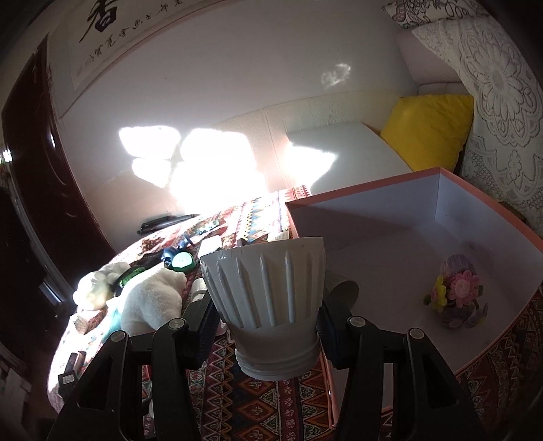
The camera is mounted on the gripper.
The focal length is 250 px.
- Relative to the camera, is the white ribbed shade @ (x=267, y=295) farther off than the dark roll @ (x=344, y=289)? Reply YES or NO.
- NO
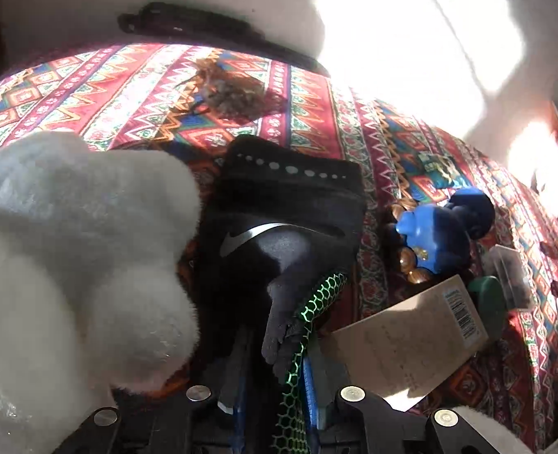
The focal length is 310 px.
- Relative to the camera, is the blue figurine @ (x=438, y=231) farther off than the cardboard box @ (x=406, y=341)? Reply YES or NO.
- YES
